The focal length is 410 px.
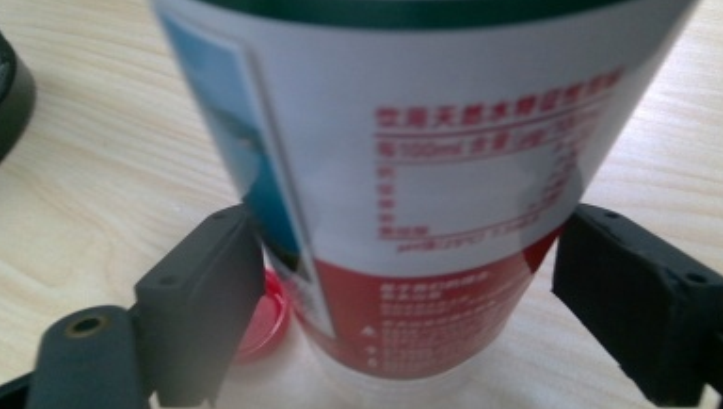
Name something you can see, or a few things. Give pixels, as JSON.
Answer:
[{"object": "bottle", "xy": [418, 163]}]

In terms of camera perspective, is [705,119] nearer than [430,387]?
No

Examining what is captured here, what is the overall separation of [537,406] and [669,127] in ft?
0.50

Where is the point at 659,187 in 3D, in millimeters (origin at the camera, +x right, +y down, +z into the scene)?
(128, -7, 170)

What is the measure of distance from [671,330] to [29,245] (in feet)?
0.73

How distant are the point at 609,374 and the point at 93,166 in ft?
0.77

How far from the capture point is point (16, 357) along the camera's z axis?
0.15m

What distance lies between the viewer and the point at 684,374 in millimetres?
67

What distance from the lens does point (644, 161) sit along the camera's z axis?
0.586 feet

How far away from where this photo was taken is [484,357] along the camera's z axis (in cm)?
13.4

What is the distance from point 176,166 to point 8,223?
7.4 cm

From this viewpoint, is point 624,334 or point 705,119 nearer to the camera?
point 624,334

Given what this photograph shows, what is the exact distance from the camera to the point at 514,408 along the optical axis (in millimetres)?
125

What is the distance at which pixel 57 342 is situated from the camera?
0.190 feet

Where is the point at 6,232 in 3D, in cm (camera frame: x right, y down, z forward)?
(-15.4, 1.2, 18.2)

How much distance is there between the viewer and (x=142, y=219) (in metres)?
0.18

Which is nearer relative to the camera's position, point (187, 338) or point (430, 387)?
point (187, 338)

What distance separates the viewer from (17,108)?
0.22 meters
